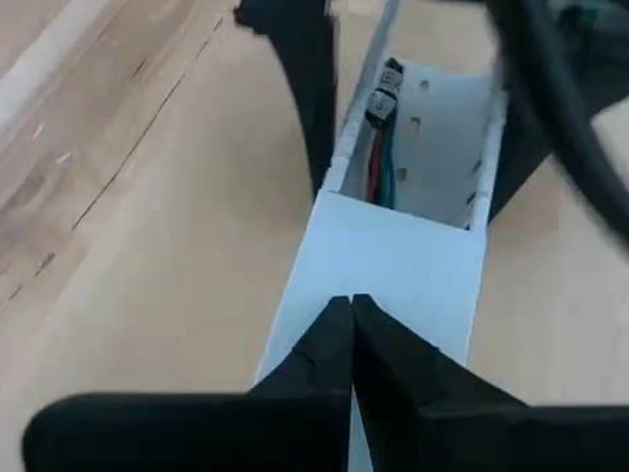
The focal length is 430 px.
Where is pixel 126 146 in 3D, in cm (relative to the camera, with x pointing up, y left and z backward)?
(3.4, 7.1, -15.9)

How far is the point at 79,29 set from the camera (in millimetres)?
179

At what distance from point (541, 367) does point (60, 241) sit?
0.545ft

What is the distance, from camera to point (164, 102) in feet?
0.544

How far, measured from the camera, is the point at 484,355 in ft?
0.450

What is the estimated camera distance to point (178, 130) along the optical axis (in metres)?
0.161

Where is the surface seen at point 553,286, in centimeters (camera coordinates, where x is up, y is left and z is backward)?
(-1.7, -8.1, -14.5)

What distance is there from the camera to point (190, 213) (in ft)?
0.494

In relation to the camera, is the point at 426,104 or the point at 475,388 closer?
the point at 475,388

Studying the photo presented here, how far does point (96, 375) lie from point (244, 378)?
0.152 feet

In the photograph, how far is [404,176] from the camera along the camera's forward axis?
14.5 centimetres

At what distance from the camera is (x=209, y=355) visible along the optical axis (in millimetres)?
135

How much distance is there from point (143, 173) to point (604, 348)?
16.9 centimetres

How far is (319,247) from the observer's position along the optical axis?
109 millimetres

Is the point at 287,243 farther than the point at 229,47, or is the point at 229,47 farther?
the point at 229,47

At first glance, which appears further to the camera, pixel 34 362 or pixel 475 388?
pixel 34 362

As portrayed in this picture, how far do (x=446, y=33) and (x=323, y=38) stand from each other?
89mm

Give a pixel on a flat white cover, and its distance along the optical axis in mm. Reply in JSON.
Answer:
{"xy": [392, 269], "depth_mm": 107}
